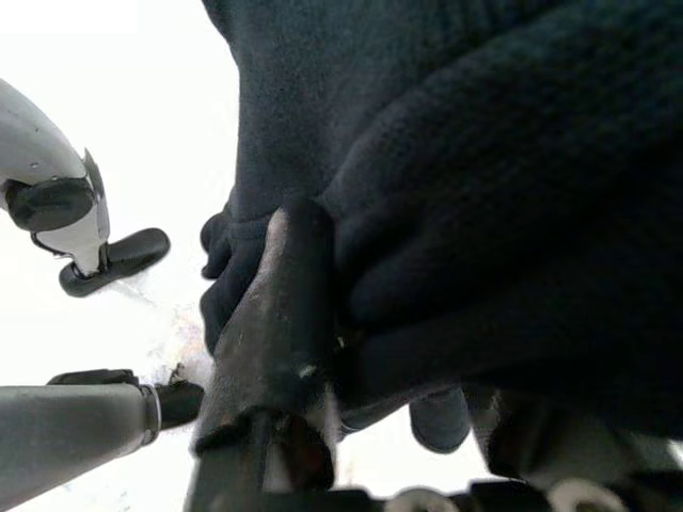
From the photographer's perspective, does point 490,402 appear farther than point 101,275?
No

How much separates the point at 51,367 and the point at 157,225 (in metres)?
0.280

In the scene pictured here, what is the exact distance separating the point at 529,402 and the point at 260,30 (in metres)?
0.092

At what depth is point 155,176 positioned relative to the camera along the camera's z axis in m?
0.790

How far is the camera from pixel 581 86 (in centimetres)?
6.0

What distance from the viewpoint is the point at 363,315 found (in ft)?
0.218

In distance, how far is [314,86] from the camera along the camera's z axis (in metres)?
0.086

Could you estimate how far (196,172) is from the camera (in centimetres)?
80.3

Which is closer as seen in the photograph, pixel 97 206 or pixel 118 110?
pixel 97 206

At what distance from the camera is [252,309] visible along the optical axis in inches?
2.50

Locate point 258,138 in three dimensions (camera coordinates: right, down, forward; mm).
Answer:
(-21, -29, 112)

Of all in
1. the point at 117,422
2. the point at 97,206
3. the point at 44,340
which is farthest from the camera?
the point at 44,340

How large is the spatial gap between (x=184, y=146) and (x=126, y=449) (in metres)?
0.582

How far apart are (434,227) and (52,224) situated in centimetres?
47.4

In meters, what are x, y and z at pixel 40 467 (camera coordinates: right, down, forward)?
(-0.186, 0.136, 0.269)

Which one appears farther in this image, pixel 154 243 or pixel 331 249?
pixel 154 243

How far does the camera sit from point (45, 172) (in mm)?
380

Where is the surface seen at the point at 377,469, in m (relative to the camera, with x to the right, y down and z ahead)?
(0.063, 0.356, 0.692)

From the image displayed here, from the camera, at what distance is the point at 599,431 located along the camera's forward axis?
6.3 cm

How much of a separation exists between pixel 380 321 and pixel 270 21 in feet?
0.228

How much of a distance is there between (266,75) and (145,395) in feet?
1.377

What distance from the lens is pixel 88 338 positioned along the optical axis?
2.294 feet

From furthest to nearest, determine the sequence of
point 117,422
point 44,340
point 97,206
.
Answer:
point 44,340
point 97,206
point 117,422
